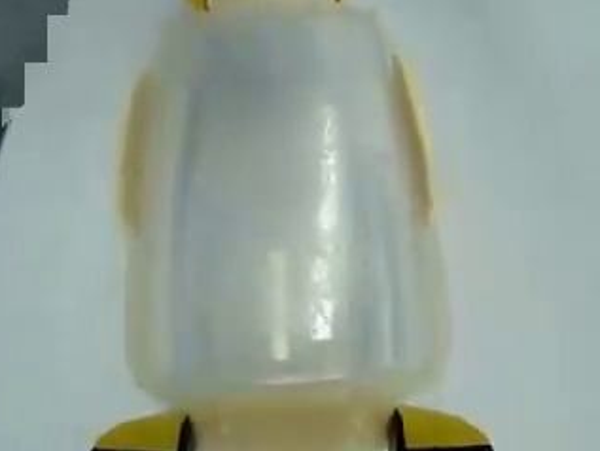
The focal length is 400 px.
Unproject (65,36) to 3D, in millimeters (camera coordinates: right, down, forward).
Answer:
(-209, -169, 286)

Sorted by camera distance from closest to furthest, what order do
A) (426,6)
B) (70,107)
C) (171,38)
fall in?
(70,107) < (171,38) < (426,6)

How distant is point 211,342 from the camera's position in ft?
0.635

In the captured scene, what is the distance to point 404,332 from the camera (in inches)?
8.05

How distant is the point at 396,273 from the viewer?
8.52 inches

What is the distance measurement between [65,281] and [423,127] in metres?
0.259

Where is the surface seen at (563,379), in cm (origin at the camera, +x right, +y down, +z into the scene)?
(17.6, 10.3, 21.3)

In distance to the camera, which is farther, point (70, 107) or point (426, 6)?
point (426, 6)

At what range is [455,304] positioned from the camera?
227 mm

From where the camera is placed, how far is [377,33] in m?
0.304

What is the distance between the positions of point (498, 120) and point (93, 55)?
13.02 inches

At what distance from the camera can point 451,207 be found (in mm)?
250

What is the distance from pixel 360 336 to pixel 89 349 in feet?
0.500

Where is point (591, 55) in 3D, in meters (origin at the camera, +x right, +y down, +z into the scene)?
(0.335, -0.192, 0.340)

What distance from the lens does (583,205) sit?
262mm

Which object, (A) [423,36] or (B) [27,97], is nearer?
(B) [27,97]

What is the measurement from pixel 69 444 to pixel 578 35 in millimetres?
606

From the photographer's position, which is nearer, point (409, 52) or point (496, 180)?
point (496, 180)

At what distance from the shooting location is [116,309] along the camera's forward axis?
21.1 cm

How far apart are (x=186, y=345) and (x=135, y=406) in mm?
51

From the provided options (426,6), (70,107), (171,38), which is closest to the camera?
(70,107)

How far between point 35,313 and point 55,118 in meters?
0.145

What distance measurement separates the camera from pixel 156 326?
196mm
